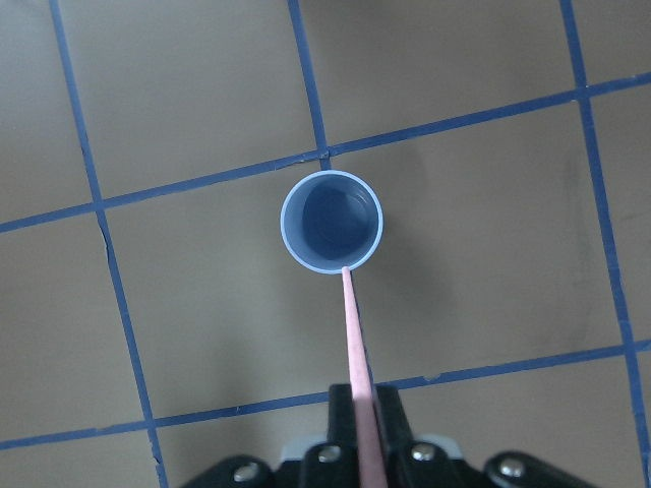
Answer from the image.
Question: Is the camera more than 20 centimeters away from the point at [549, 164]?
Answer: Yes

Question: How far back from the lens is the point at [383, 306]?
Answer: Approx. 46.2 centimeters

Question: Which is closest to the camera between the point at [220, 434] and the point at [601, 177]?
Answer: The point at [601, 177]

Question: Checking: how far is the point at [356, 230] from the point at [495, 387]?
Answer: Approx. 20.3 centimeters

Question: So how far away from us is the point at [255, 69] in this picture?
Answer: Approx. 46.0 centimeters

